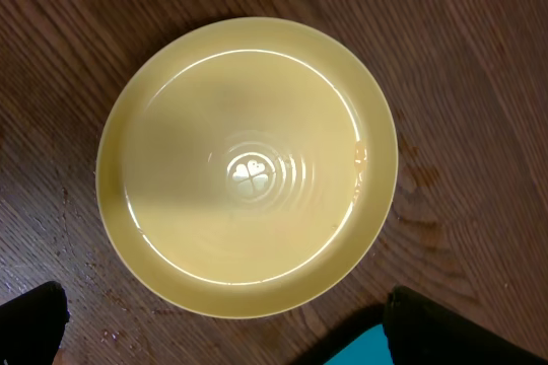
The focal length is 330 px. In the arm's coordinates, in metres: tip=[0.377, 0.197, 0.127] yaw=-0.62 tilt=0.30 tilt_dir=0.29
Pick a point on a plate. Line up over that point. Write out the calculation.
Plate: at (246, 161)
Going straight down, the gripper lands at: (188, 193)
Offset right in the image ≈ 0.039 m
Offset up in the image ≈ 0.021 m
Image right, in the arm's axes = (cos(yaw), sin(yaw)) = (cos(-0.62), sin(-0.62)) = (0.814, -0.581)
Image up, in the arm's axes = (-sin(yaw), cos(yaw)) = (0.581, 0.814)
Move = offset right × image right + offset up × image up = 0.039 × (0.814, -0.581) + 0.021 × (0.581, 0.814) = (0.044, -0.006) m
Target = tip + move = (0.377, 0.197) + (0.044, -0.006) = (0.421, 0.191) m
Distance to move = √(0.044² + (-0.006)²) = 0.044 m
Lined up already (within 0.02 m)? 0.044 ≥ 0.02, so no
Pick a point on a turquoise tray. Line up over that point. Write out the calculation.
Turquoise tray: at (361, 349)
Going straight down, the gripper lands at: (188, 193)
Offset right in the image ≈ 0.146 m
Offset up in the image ≈ -0.142 m
Image right, in the arm's axes = (cos(yaw), sin(yaw)) = (cos(-0.62), sin(-0.62)) = (0.814, -0.581)
Image up, in the arm's axes = (-sin(yaw), cos(yaw)) = (0.581, 0.814)
Move = offset right × image right + offset up × image up = 0.146 × (0.814, -0.581) + (-0.142) × (0.581, 0.814) = (0.036, -0.200) m
Target = tip + move = (0.377, 0.197) + (0.036, -0.200) = (0.413, -0.003) m
Distance to move = √(0.036² + (-0.200)²) = 0.203 m
Lined up already (within 0.02 m)? 0.203 ≥ 0.02, so no
